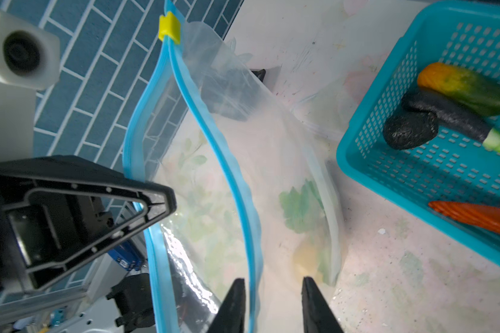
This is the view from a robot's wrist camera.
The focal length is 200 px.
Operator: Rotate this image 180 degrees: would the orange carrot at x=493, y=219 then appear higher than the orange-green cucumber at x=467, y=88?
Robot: Yes
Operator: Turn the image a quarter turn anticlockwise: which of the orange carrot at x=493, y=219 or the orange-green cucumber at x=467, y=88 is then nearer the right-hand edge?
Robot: The orange carrot
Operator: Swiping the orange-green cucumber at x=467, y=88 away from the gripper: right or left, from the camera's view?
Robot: Right
